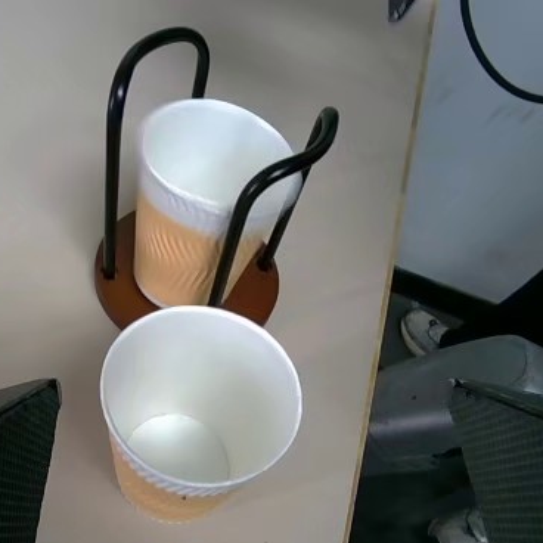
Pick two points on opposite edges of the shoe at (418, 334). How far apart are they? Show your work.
True size ~ 7.0 cm
Edge pixels: (409, 347), (432, 316)
Size in the image = sqrt((432 - 409)**2 + (347 - 316)**2) = 39 px
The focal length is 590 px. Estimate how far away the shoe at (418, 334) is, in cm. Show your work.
Depth = focal length * true size / size in the image = 590 * 7.0 / 39 = 105.9 cm
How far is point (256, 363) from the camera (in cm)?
23.2
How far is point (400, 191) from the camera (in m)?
0.402
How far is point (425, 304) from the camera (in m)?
1.067
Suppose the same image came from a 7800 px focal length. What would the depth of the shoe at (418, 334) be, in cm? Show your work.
Depth = focal length * true size / size in the image = 7800 * 7.0 / 39 = 1400.0 cm
